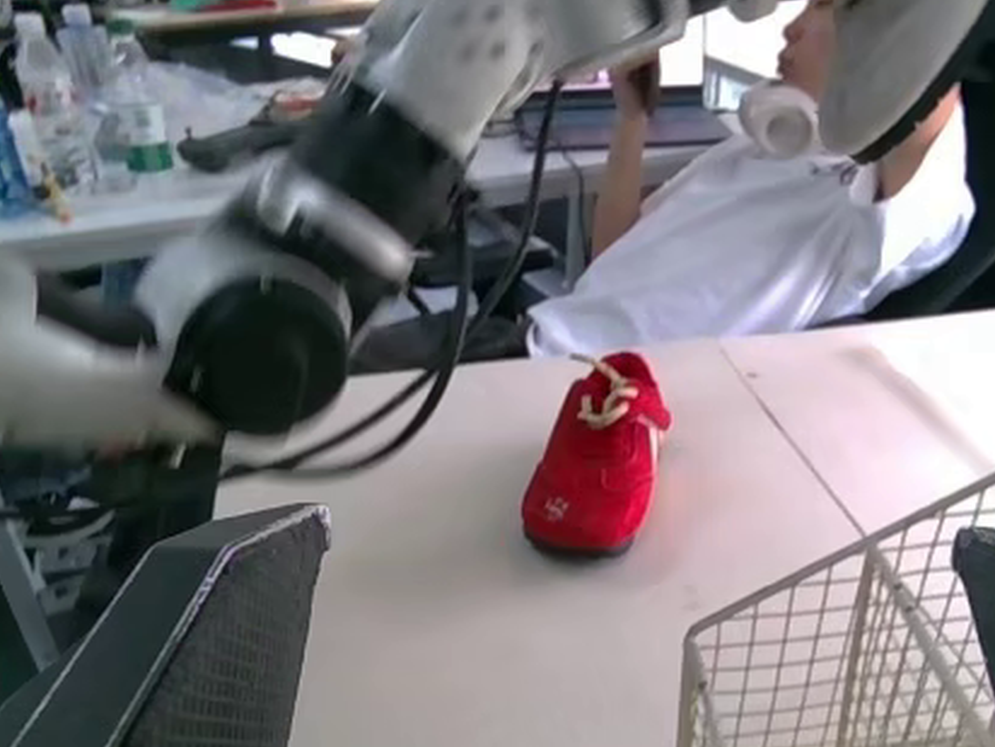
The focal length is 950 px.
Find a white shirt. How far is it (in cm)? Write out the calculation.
Position in the image: (757, 242)
Edges: (603, 253), (973, 208)
Size in pixels = sqrt((973 - 603)**2 + (253 - 208)**2) = 373 px
Real size ~ 41.1 cm
Depth = focal length * real size / size in pixels = 950 * 41.1 / 373 = 104.7 cm
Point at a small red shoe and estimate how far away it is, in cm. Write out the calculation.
Position in the image: (595, 477)
Edges: (552, 437), (652, 479)
Size in pixels = sqrt((652 - 552)**2 + (479 - 437)**2) = 108 px
Real size ~ 6.7 cm
Depth = focal length * real size / size in pixels = 950 * 6.7 / 108 = 58.9 cm
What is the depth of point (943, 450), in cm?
64.5
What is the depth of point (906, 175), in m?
0.963
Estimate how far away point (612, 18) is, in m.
0.320
